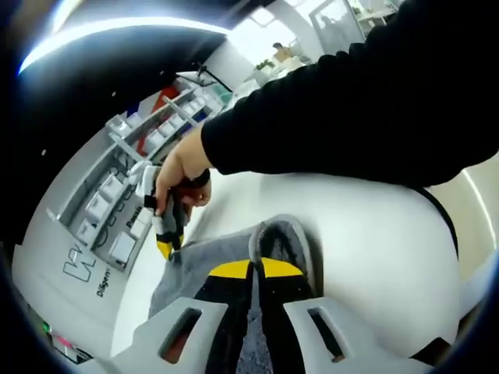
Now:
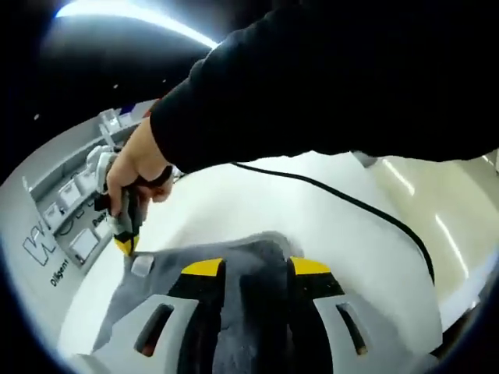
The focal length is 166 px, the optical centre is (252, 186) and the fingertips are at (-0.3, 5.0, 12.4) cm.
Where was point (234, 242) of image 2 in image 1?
[253, 229]
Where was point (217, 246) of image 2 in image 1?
[239, 236]
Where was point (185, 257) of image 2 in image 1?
[214, 252]
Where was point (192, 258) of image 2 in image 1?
[219, 254]
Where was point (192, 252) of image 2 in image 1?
[219, 244]
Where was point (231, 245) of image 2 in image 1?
[251, 232]
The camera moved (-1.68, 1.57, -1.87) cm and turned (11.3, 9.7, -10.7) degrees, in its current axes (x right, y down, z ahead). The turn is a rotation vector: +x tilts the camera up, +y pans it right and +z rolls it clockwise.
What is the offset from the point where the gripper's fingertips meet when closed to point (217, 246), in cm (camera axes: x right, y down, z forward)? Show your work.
Match in image 1: (239, 236)
Lens distortion: too large to triangulate
Estimated depth: about 19.2 cm
Right of the camera: about -4.3 cm
Down from the camera: about 7.4 cm
From the fingertips = (right, down, depth) - fingertips = (-4.3, 7.4, 19.2) - (-0.3, 5.0, 12.4) = (-4.0, 2.4, 6.8) cm
Is that point where the fingertips would close? no
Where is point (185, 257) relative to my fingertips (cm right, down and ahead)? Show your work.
Match in image 1: (214, 252)
Lens distortion: too large to triangulate
Estimated depth: about 20.3 cm
Right of the camera: about -9.3 cm
Down from the camera: about 9.9 cm
From the fingertips = (right, down, depth) - fingertips = (-9.3, 9.9, 20.3) - (-0.3, 5.0, 12.4) = (-9.0, 4.9, 7.9) cm
Is that point where the fingertips would close? no
